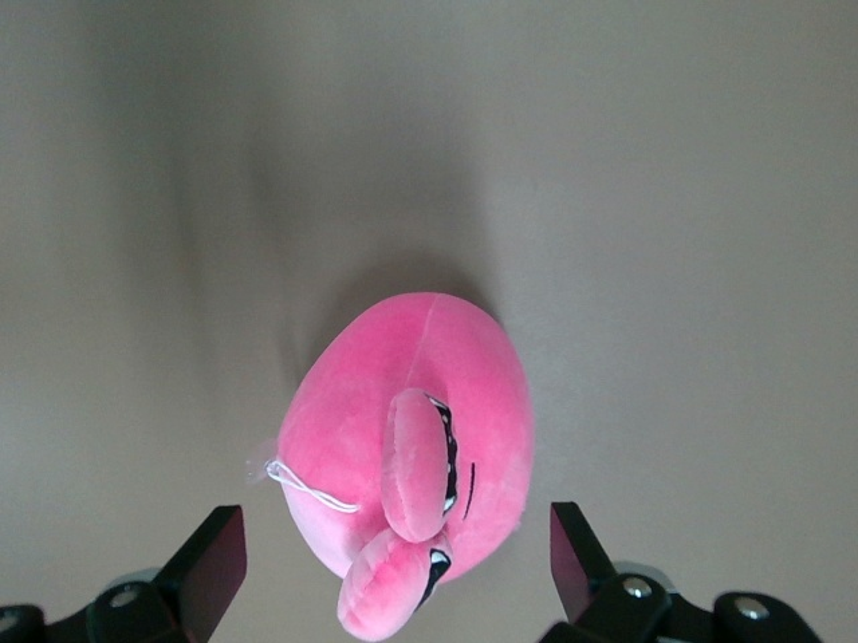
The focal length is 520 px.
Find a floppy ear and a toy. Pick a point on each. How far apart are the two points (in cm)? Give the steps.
Floppy ear: at (394, 572), depth ≈ 22.4 cm
Toy: at (404, 465), depth ≈ 21.0 cm
Difference in the image plane ≈ 5.1 cm
Depth difference = 22.4 - 21.0 = 1.4 cm
Distance = sqrt(difference in the image plane^2 + depth difference^2) = sqrt(5.1^2 + 1.4^2) = 5.3 cm
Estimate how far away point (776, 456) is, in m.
0.381
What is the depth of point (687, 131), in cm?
36.9
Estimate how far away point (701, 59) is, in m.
0.365
